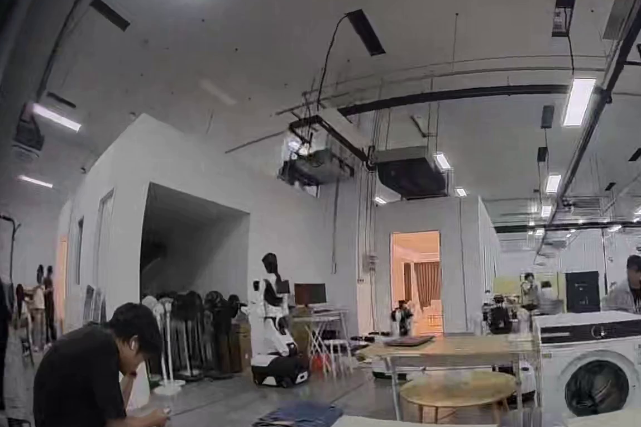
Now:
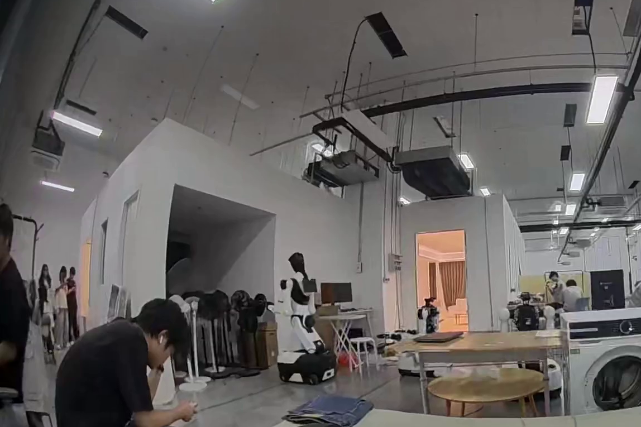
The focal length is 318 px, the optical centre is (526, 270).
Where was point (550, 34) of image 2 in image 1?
[530, 36]
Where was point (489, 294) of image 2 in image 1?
[464, 296]
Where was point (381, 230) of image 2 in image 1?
[356, 230]
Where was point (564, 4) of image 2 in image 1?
[544, 5]
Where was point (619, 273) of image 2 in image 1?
[594, 275]
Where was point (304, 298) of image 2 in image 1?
[277, 300]
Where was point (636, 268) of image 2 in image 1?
[612, 270]
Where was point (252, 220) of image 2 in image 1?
[226, 219]
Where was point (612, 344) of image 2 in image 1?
[585, 348]
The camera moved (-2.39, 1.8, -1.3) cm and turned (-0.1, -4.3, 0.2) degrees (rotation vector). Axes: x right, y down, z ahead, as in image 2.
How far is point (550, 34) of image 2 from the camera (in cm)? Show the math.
Match in image 1: (530, 36)
Lens distortion: too large to triangulate
Depth by eye ≈ 452.2 cm
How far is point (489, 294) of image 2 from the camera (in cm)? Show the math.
Match in image 1: (464, 296)
Lens distortion: small
Without the rotation = (464, 296) rotated by (0.1, 4.3, -0.2) degrees = (489, 295)
Parallax in y = 295 - 294 = 1 px, too small to triangulate
Depth by eye ≈ 653.5 cm
